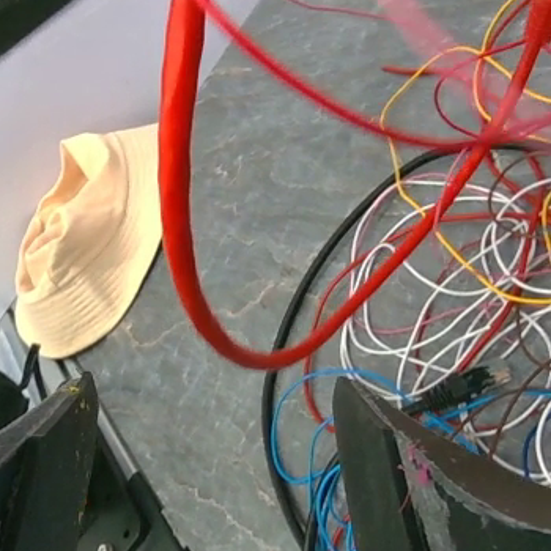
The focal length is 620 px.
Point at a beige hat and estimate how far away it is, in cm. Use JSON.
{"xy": [92, 240], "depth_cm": 57.9}
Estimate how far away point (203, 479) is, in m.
0.419
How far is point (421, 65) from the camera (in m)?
0.438
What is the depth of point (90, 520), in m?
0.461
